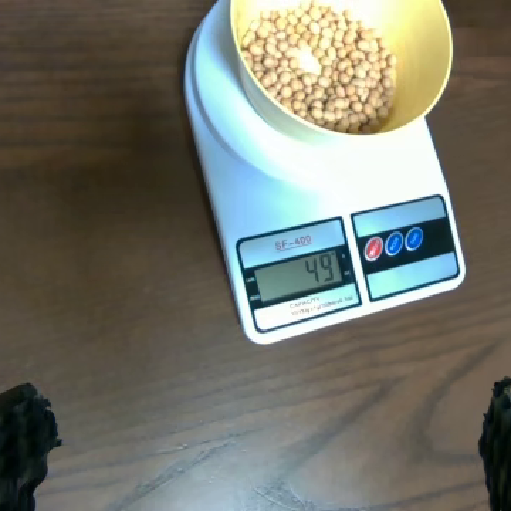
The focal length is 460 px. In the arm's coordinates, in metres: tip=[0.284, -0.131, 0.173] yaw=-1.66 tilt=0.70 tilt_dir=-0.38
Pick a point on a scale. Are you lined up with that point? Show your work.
Scale: pixel (332, 210)
Where the gripper would land if lowered straight down: (197, 378)
Error right in the picture: about 0.075 m
Error up in the picture: about 0.098 m
Picture right, in the arm's axes = (cos(yaw), sin(yaw)) = (cos(-1.66), sin(-1.66)) = (-0.089, -0.996)
Picture up, in the arm's axes = (-sin(yaw), cos(yaw)) = (0.996, -0.089)
Move = error right * picture right + error up * picture up = 0.075 * (-0.089, -0.996) + 0.098 * (0.996, -0.089) = (0.091, -0.083) m
Target = tip + move = (0.284, -0.131) + (0.091, -0.083) = (0.375, -0.214) m
Distance to move = sqrt(0.091^2 + (-0.083)^2) = 0.123 m
Lined up (within 0.02 m)? 0.123 >= 0.02, so no
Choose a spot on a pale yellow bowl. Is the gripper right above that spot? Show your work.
Pale yellow bowl: pixel (415, 34)
Where the gripper would land if lowered straight down: (197, 378)
Error right in the picture: about 0.109 m
Error up in the picture: about 0.193 m
Picture right, in the arm's axes = (cos(yaw), sin(yaw)) = (cos(-1.66), sin(-1.66)) = (-0.089, -0.996)
Picture up, in the arm's axes = (-sin(yaw), cos(yaw)) = (0.996, -0.089)
Move = error right * picture right + error up * picture up = 0.109 * (-0.089, -0.996) + 0.193 * (0.996, -0.089) = (0.183, -0.126) m
Target = tip + move = (0.284, -0.131) + (0.183, -0.126) = (0.467, -0.257) m
Distance to move = sqrt(0.183^2 + (-0.126)^2) = 0.222 m
Lined up (within 0.02 m)? 0.222 >= 0.02, so no
